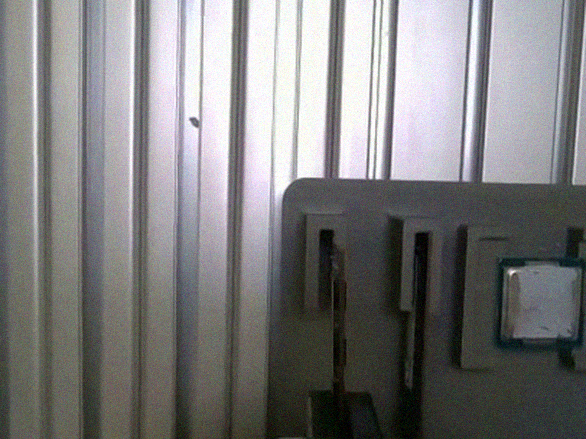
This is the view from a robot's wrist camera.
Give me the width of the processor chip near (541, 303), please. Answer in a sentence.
The real width of the processor chip near (541, 303) is roughly 3.5 cm.
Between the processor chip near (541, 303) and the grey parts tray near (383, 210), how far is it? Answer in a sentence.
Taking depth into account, the grey parts tray near (383, 210) and the processor chip near (541, 303) are 7.3 cm apart.
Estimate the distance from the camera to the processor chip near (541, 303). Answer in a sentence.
The camera sees the processor chip near (541, 303) at a depth of 22.5 cm.
